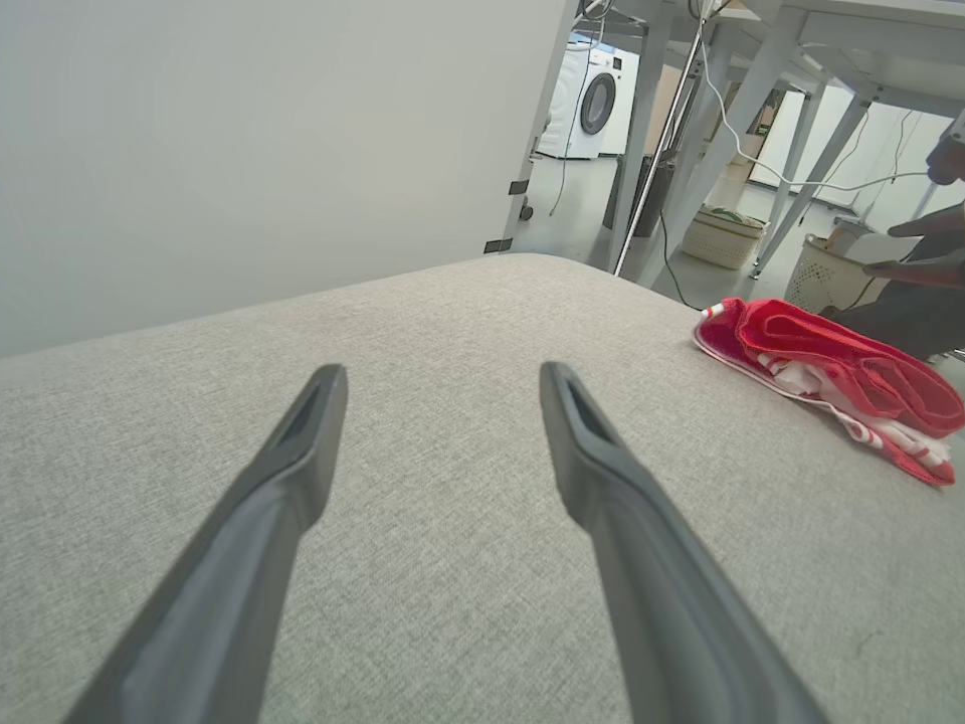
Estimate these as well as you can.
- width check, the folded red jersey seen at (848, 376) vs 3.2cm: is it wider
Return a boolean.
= true
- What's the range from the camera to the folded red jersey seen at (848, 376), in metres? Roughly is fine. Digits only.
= 0.32
